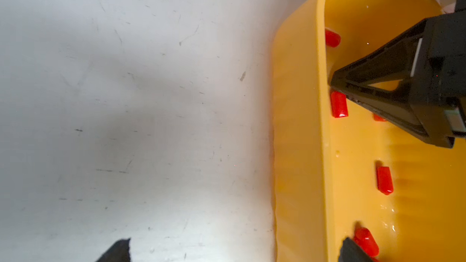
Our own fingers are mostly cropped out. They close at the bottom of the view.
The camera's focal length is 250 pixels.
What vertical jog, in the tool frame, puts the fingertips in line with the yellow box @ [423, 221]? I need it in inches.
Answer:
Go 3.9 in down.
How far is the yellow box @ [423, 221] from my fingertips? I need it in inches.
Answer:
Around 8.5 in, I'd say.
